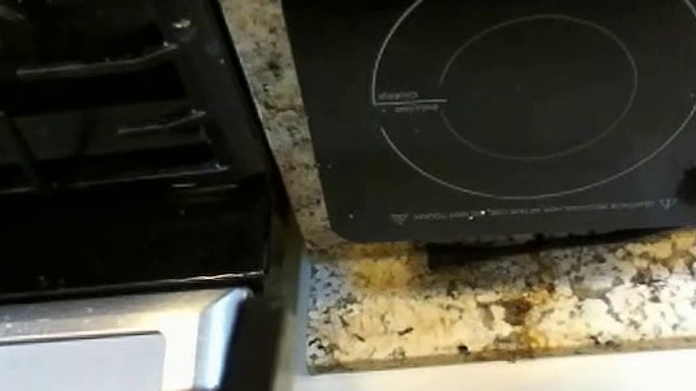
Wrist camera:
- Depth to the surface at column 357, row 61, please. I need it in mm. Use a full sentence.
- Relative to the camera, the surface at column 357, row 61 sits at a depth of 572 mm.
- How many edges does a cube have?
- Twelve
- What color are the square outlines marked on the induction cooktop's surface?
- The large outlines on the cooktop are rounded like circles, not square, and they are whitish.
- Does the gap between the lens and the surface at column 51, row 305 exceed 1100 mm?
- no
- how far away is the surface at column 207, row 312 from the black induction cooktop @ column 537, row 71
I need it in mm. Use a full sentence.
- Taking depth into account, the black induction cooktop @ column 537, row 71 and the surface at column 207, row 312 are 272 mm apart.
- So which is further, the black induction cooktop @ column 537, row 71 or the surface at column 91, row 289? Use a full sentence.
- Between the black induction cooktop @ column 537, row 71 and the surface at column 91, row 289, the greater distance from the camera belongs to the surface at column 91, row 289.
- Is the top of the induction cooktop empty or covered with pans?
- Empty of pans
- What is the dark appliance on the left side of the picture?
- A stove
